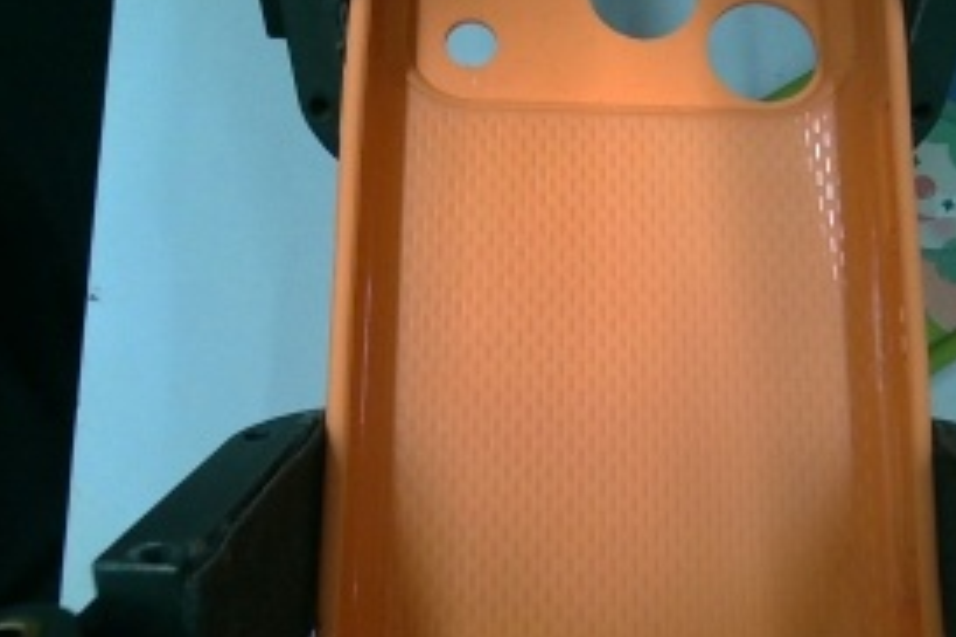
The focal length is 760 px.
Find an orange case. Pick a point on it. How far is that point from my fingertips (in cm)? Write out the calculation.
Where the fingertips would meet: at (606, 443), depth: about 11.2 cm
Orange case: at (632, 607), depth: about 8.6 cm
Forward = object depth - fingertip depth = 8.6 - 11.2 = -2.6 cm
Right of the fingertips: about 0.1 cm
Down from the fingertips: about 1.7 cm
Total distance = sqrt(forward^2 + right^2 + down^2) = sqrt((-2.6)^2 + 0.1^2 + 1.7^2) = 3.1 cm
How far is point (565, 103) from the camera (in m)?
0.10
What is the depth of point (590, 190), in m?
0.10
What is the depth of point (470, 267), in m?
0.09
